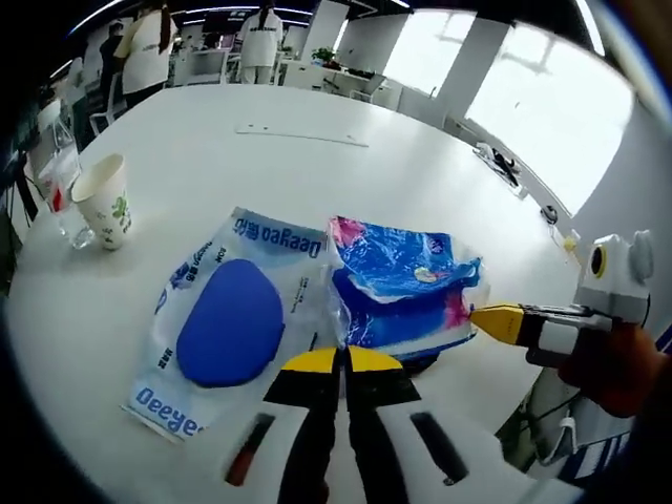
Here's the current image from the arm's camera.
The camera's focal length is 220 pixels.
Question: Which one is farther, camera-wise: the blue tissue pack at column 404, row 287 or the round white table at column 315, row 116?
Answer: round white table

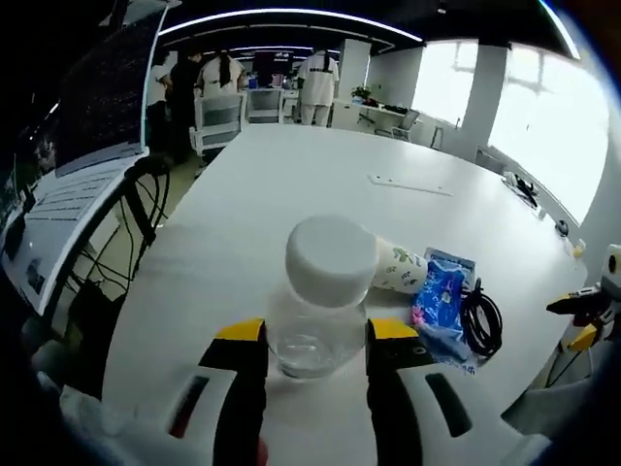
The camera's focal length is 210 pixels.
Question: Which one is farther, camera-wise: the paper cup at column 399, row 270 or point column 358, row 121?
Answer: point column 358, row 121

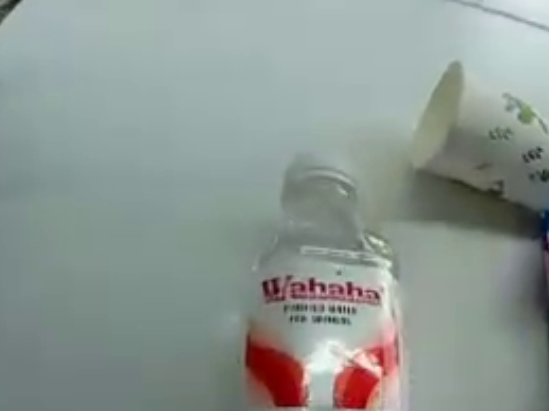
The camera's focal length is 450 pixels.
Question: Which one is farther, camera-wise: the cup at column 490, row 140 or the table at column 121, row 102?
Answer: table

